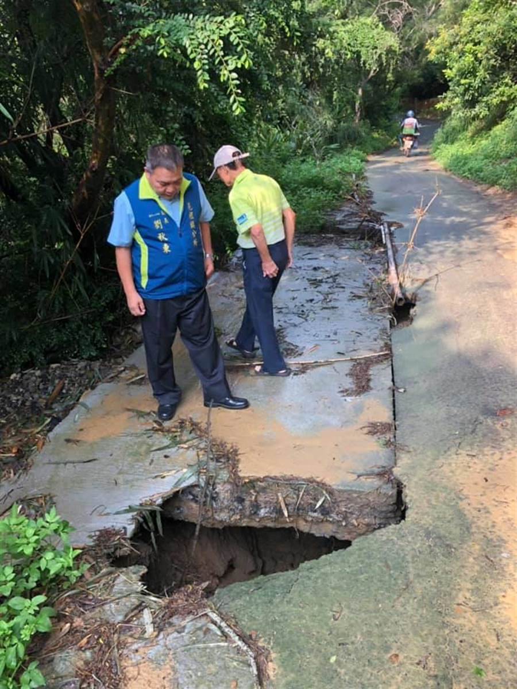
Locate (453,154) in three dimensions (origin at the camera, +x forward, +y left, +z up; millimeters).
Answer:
(15922, -5789, 5652)

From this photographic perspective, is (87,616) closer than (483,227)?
Yes

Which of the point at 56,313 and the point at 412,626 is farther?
the point at 56,313

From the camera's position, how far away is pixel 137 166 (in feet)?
17.1

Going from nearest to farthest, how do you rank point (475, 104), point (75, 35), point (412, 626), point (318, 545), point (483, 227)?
point (412, 626)
point (318, 545)
point (75, 35)
point (483, 227)
point (475, 104)

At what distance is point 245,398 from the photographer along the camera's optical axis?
3.76 meters

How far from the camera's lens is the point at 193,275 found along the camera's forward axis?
3.28m

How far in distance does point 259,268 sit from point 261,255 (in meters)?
0.16

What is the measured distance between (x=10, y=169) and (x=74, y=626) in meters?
3.88

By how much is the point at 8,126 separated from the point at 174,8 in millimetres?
1610

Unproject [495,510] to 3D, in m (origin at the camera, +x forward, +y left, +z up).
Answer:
(2.62, -1.16, -0.81)

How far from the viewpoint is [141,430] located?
348cm

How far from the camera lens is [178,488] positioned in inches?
115

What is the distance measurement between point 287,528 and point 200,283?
1544mm

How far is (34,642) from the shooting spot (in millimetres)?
2080

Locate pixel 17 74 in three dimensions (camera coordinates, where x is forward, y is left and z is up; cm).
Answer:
(427, 192, 215)

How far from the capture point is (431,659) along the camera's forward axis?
1957 mm

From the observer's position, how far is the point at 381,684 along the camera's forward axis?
1.89 meters

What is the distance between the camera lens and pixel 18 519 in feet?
7.17

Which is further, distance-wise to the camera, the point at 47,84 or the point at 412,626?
the point at 47,84

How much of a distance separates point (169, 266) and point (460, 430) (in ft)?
6.62

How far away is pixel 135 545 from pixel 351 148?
20.6m

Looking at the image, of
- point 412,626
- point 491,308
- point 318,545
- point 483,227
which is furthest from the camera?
point 483,227
